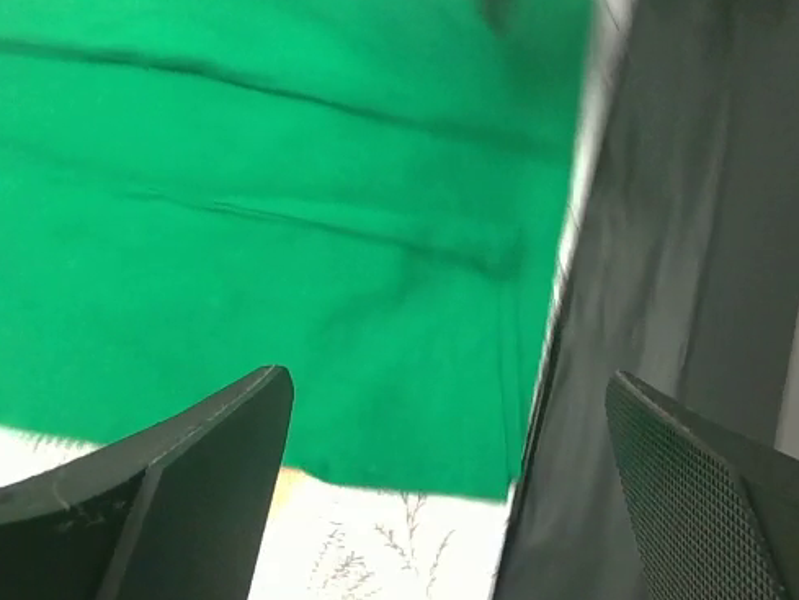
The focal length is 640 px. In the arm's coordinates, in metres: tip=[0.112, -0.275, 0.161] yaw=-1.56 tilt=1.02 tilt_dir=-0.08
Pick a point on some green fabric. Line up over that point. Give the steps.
Green fabric: at (242, 143)
Where the gripper would land: (401, 388)
Error right in the image ≈ -0.075 m
Error up in the image ≈ 0.111 m
Image right, in the arm's axes = (cos(yaw), sin(yaw)) = (cos(-1.56), sin(-1.56)) = (0.011, -1.000)
Image up, in the arm's axes = (-sin(yaw), cos(yaw)) = (1.000, 0.011)
Move = error right * image right + error up * image up = -0.075 * (0.011, -1.000) + 0.111 * (1.000, 0.011) = (0.110, 0.076) m
Target = tip + move = (0.112, -0.275) + (0.110, 0.076) = (0.222, -0.199) m
Length of the move = sqrt(0.110^2 + 0.076^2) = 0.134 m
Lined up already (within 0.02 m)? 0.134 >= 0.02, so no
